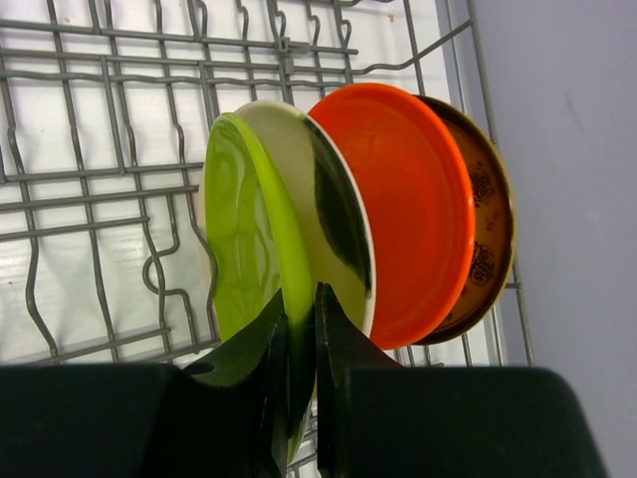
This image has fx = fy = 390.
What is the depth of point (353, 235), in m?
0.14
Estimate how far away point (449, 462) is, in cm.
2.9
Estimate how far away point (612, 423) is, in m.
0.35
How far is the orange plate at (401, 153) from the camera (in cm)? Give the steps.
Actual span ≈ 12.7 cm
Edges: (372, 84), (438, 324)
Apparent span = √((438 − 372)² + (324 − 84)²) = 249 px
Depth = focal length × actual span ÷ apparent span = 390 × 12.7 ÷ 249 = 19.9 cm
